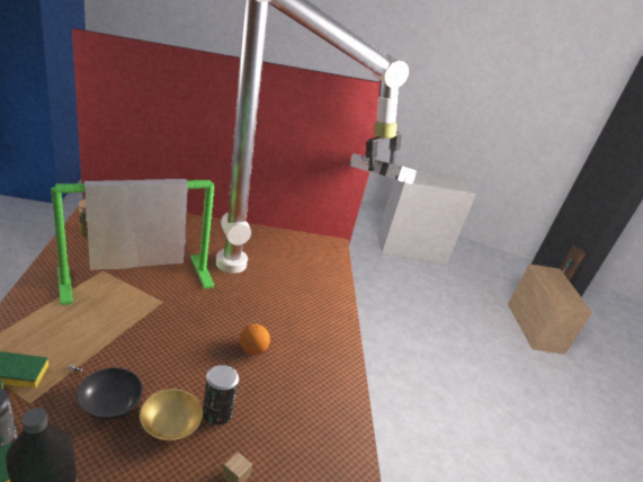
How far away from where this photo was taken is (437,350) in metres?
2.851

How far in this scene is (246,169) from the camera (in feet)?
4.448

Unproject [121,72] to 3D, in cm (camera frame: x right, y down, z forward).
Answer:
(-61.6, -51.7, 149.7)

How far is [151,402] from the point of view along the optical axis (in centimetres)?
103.0

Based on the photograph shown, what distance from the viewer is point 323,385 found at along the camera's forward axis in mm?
1213

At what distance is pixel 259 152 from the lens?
164.9 cm

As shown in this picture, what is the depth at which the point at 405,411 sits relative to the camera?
7.945ft

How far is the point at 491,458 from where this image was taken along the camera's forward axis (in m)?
2.300

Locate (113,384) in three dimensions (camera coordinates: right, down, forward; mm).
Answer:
(-462, 318, 1065)

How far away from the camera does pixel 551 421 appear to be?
257.9cm

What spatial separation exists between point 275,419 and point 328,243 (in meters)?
0.795

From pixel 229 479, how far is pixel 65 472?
34.8 cm

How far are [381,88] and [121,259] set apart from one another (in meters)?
0.873

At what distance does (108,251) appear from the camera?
4.224 feet

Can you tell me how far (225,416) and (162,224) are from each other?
54.9 centimetres

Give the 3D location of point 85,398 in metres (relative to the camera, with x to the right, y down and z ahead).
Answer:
(-0.501, 0.332, 1.012)

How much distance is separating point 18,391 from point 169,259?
51.0 centimetres
